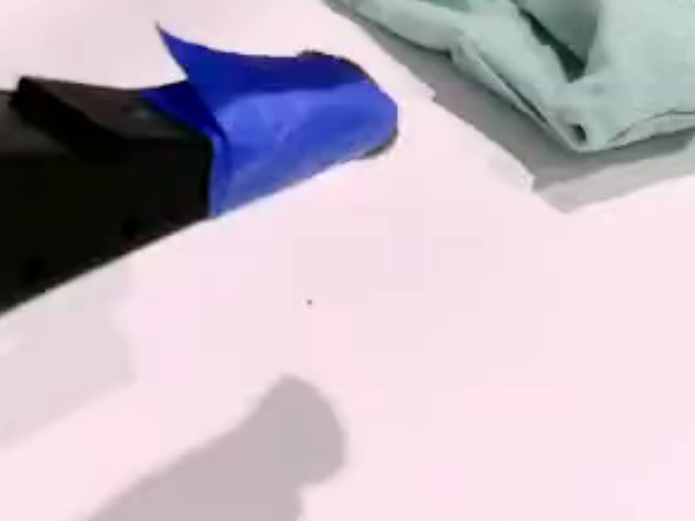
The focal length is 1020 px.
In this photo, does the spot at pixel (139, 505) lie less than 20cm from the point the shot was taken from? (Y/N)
Y
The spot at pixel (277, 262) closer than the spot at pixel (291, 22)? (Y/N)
Y
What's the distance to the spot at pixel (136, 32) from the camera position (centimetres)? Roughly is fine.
It's 20cm away.
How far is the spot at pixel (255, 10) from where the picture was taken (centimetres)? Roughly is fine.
I'd say 21cm.
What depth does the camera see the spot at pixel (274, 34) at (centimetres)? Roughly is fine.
Close to 20cm.
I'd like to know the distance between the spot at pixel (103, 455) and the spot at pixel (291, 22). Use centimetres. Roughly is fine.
That's roughly 10cm.
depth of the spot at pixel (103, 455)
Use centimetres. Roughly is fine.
Somewhere near 15cm.
